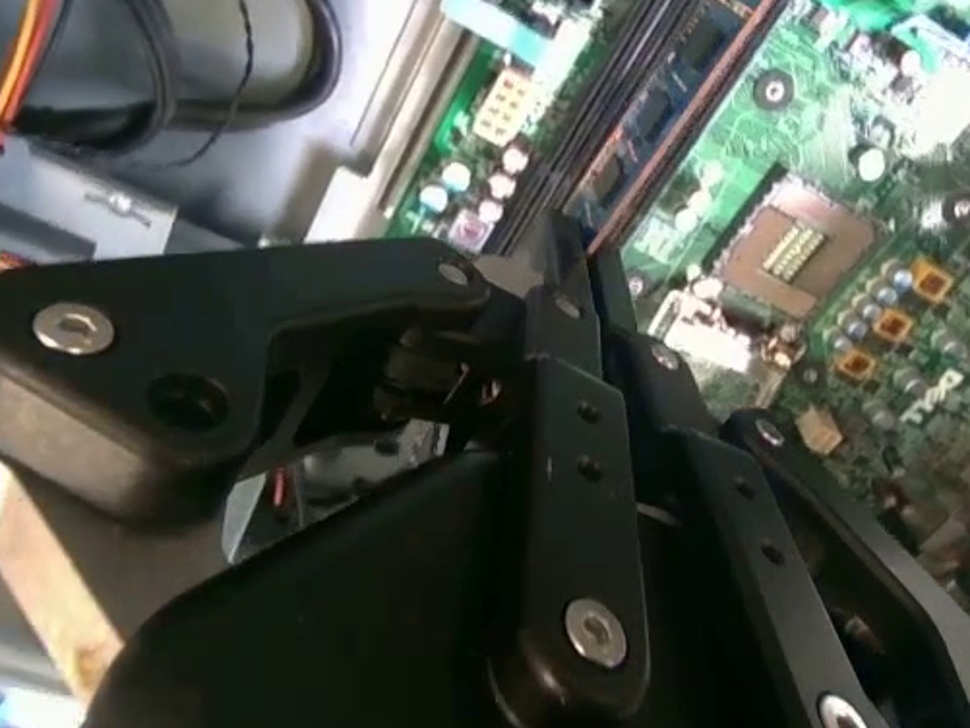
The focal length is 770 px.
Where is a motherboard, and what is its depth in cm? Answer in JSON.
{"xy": [825, 66], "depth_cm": 21.8}
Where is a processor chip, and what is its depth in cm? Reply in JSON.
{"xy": [800, 244], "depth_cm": 24.6}
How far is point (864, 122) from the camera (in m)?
0.23
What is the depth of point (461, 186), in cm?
22.7
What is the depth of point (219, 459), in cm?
6.6
